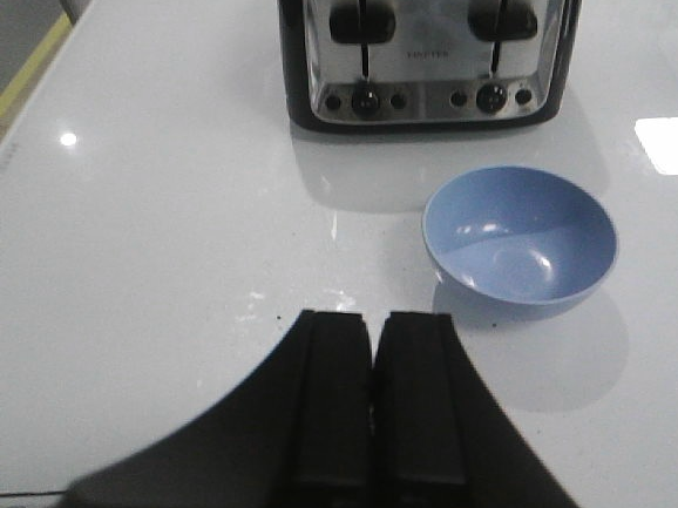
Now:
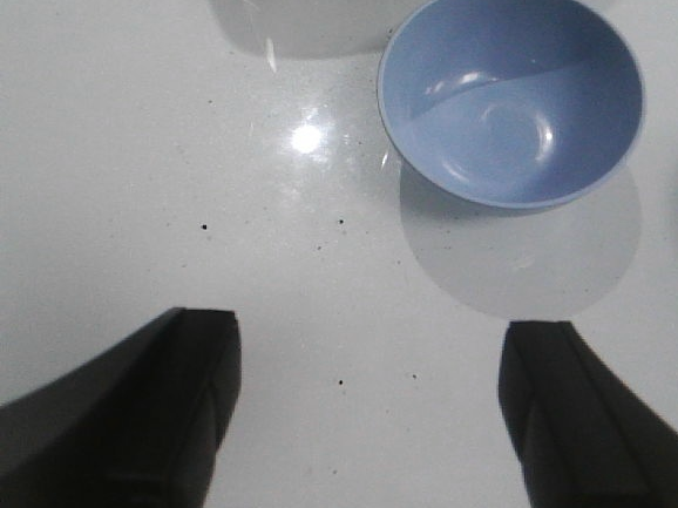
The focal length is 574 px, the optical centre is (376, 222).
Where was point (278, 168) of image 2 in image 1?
[341, 282]
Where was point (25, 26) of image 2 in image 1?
[165, 178]
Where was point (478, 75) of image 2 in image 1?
[495, 226]
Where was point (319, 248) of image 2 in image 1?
hidden
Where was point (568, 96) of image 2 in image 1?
[564, 245]
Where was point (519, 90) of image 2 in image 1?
[526, 241]
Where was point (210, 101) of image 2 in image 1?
[294, 234]
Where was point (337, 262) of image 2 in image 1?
hidden
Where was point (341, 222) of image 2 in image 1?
hidden
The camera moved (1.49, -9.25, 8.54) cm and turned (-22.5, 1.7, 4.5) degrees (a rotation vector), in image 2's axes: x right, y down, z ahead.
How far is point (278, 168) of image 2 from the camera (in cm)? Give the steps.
In image 1: (341, 282)
Lens distortion: small
Without the rotation = (341, 282) rotated by (22.5, -1.7, -4.5) degrees = (318, 55)
Disparity in y = 55 - 168 = -113 px
Pixels from centre = 55 - 222 = -167 px
Depth = (focal length * move down - pixels from centre * move ahead) / disparity = (574 * (-9.25) - (-167) * 8.54) / (-113) = (-5309.5 - (-1426.18)) / (-113) = -3883.32 / (-113) = 34.4 cm
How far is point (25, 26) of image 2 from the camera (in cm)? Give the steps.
In image 1: (165, 178)
Lens distortion: small
Without the rotation = (165, 178) rotated by (22.5, -1.7, -4.5) degrees = (108, -50)
Disparity in x = 108 - 25 = 83 px
Pixels from centre = 108 - 376 = -268 px
Depth = (focal length * move right - pixels from centre * move ahead) / disparity = (574 * 1.49 - (-268) * 8.54) / 83 = (855.26 - (-2288.72)) / 83 = 3143.98 / 83 = 37.9 cm
